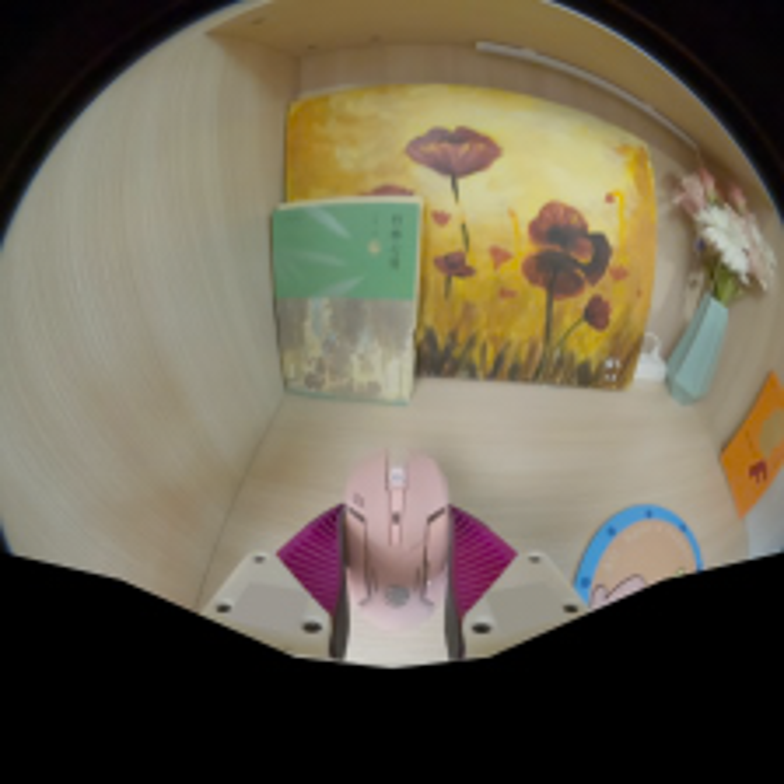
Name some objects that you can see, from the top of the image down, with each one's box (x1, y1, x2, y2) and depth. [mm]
- yellow poppy painting: [287, 84, 658, 388]; 303 mm
- green book: [273, 196, 424, 402]; 311 mm
- blue round coaster: [574, 504, 704, 606]; 191 mm

